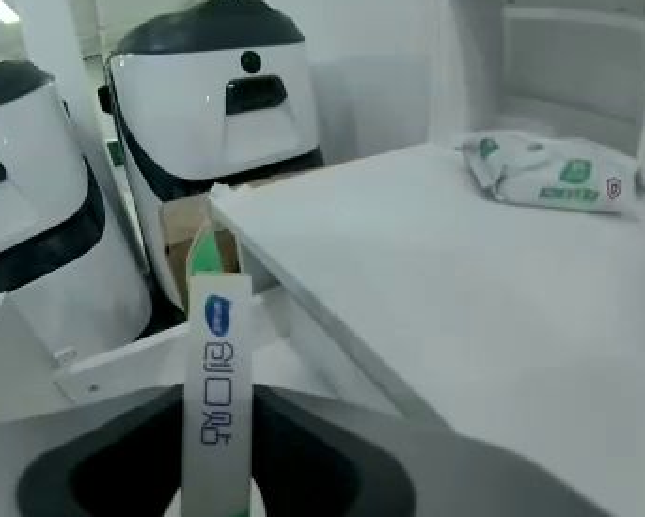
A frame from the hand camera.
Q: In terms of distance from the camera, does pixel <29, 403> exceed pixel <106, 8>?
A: No
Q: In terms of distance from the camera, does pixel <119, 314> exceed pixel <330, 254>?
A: Yes
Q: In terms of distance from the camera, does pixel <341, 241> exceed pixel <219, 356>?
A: Yes
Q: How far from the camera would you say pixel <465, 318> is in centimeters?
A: 15.3
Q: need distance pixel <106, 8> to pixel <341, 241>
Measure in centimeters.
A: 507.3
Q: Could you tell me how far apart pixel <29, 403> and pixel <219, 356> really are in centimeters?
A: 23.4
